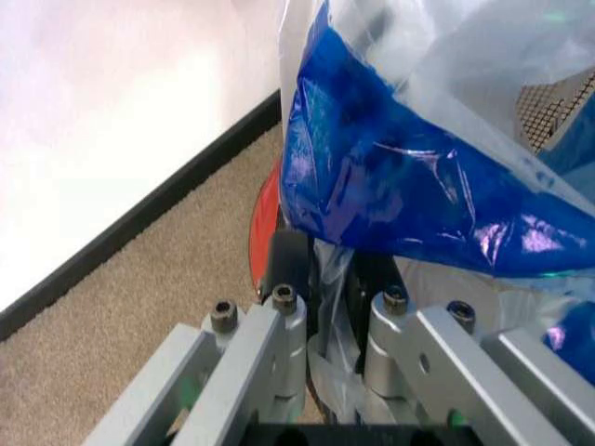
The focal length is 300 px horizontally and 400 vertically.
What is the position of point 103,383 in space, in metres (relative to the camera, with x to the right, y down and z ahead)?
(-0.326, 0.200, 0.501)

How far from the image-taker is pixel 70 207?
0.459 meters

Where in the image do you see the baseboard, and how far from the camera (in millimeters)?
(139, 219), 534 millimeters

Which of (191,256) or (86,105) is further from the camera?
(191,256)

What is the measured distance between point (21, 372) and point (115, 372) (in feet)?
0.650

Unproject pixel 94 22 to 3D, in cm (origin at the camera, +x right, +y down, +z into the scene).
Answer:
(-22.2, -16.6, 32.5)

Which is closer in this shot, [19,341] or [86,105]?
[86,105]

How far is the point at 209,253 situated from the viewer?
1.701ft

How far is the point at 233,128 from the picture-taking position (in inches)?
20.11

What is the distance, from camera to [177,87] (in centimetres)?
41.9

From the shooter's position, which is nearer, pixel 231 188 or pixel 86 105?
pixel 86 105

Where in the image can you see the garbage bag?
(400, 186)

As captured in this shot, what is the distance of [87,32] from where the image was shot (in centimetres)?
32.9

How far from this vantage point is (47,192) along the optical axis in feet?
1.405

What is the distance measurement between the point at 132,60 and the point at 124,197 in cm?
19.2

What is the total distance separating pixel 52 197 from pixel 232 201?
26.4cm

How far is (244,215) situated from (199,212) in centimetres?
8.7

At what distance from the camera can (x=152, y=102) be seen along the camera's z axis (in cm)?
41.9

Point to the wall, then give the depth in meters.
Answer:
(102,121), 0.400 meters

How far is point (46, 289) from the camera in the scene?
20.91 inches
